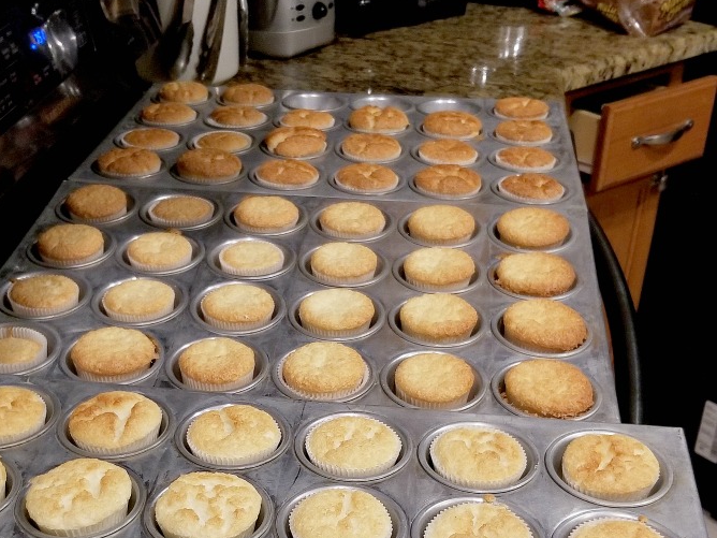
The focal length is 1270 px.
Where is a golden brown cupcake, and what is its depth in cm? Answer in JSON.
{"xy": [324, 371], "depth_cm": 89.8}
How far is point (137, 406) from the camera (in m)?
0.856
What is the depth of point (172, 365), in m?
0.928
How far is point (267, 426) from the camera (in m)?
0.844
